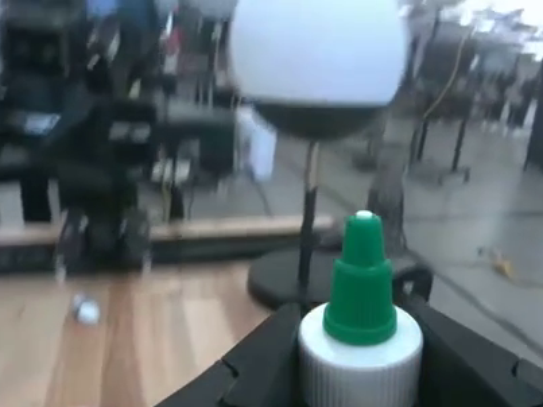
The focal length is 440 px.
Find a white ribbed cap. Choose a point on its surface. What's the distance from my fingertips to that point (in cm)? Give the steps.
Where the fingertips would meet: at (355, 320), depth ~ 10.9 cm
White ribbed cap: at (357, 378), depth ~ 8.3 cm
Forward = object depth - fingertip depth = 8.3 - 10.9 = -2.6 cm
Right of the fingertips ~ -0.2 cm
Down from the fingertips ~ 0.7 cm
Straight-line distance = sqrt(forward**2 + right**2 + down**2) = sqrt((-2.6)**2 + (-0.2)**2 + 0.7**2) = 2.7 cm
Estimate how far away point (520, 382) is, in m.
0.066
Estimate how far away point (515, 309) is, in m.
2.388
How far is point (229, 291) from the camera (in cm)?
58.8
